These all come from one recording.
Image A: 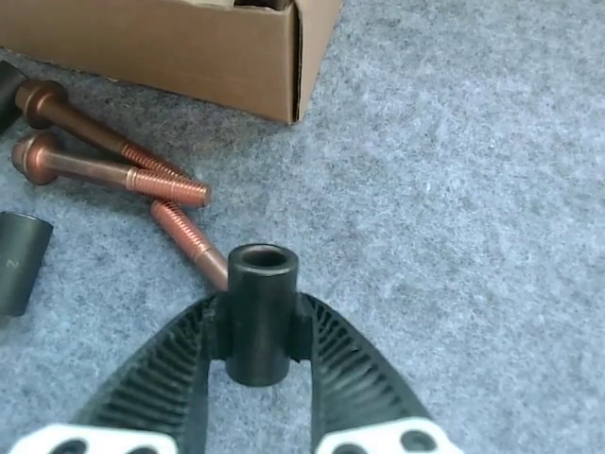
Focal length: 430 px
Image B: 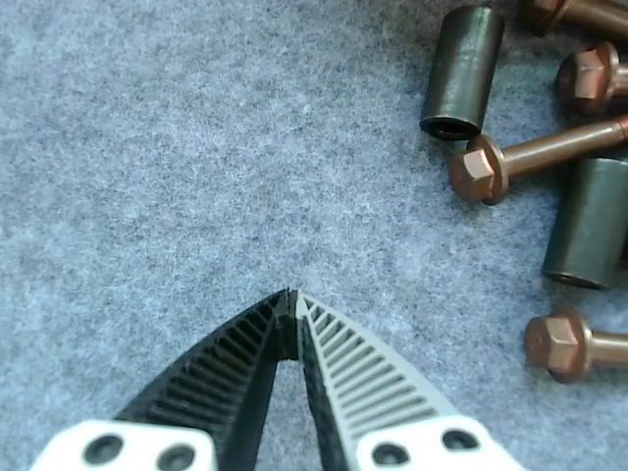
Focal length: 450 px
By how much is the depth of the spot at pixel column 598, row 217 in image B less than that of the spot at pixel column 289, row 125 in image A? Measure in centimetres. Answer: 6.4 centimeters
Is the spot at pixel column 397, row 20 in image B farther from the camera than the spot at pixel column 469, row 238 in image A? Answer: No
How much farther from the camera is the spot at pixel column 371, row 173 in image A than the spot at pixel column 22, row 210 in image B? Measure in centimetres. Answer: 4.2 centimeters
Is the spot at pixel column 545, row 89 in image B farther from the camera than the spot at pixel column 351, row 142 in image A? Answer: No
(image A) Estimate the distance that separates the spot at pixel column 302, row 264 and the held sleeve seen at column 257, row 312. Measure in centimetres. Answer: 4.9 centimeters
